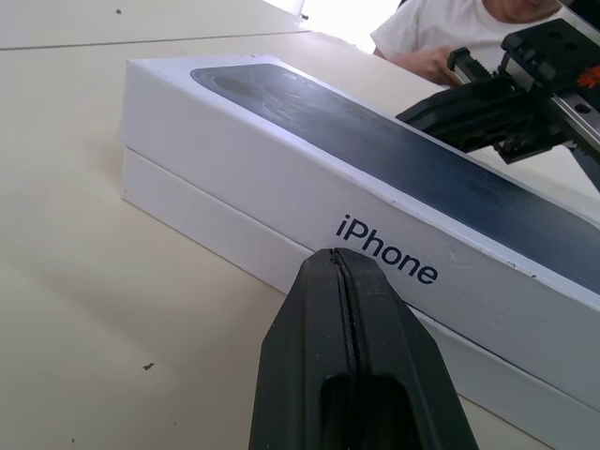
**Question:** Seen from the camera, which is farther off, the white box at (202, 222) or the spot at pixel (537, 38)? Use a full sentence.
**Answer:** Of the pair the white box at (202, 222) and the spot at pixel (537, 38), the one farther out is the spot at pixel (537, 38).

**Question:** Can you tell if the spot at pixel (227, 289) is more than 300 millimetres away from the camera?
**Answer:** No.

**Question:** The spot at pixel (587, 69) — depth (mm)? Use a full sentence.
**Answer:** Along the camera's viewing axis, the spot at pixel (587, 69) is 159 millimetres out.

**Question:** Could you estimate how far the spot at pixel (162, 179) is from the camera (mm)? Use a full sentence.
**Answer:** The distance from the camera to the spot at pixel (162, 179) is 114 millimetres.

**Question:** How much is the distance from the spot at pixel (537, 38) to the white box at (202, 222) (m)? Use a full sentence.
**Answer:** The actual distance between the spot at pixel (537, 38) and the white box at (202, 222) is close to 0.170 metres.

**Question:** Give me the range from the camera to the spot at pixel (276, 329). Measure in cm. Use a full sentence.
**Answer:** The spot at pixel (276, 329) is at a depth of 7.3 centimetres.

